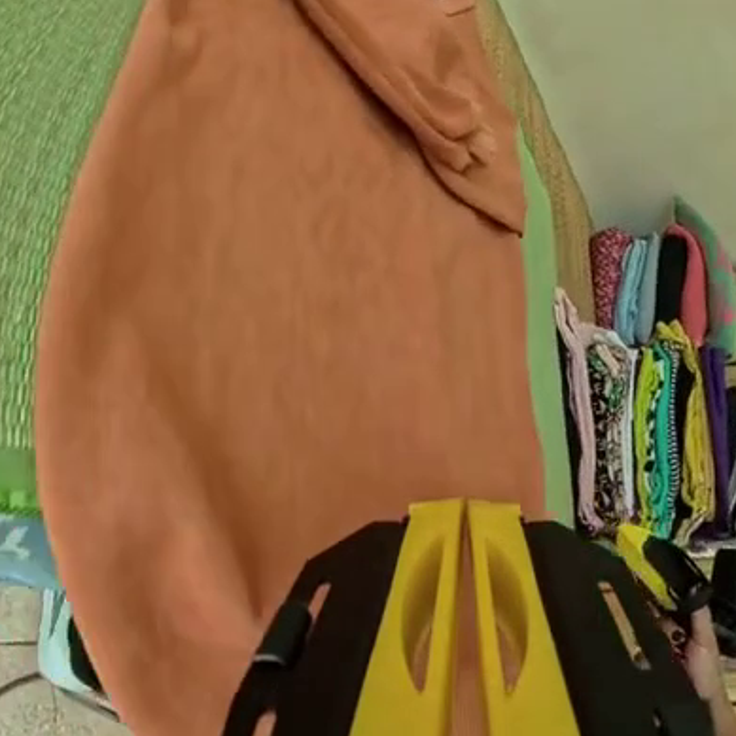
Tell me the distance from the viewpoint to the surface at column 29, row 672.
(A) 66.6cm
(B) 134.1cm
(A)
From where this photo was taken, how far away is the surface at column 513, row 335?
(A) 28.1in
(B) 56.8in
(A)
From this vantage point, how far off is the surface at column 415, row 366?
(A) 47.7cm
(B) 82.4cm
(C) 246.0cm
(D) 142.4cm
(A)
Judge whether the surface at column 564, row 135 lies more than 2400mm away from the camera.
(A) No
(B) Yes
(A)
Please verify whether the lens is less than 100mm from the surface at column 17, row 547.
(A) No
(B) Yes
(A)
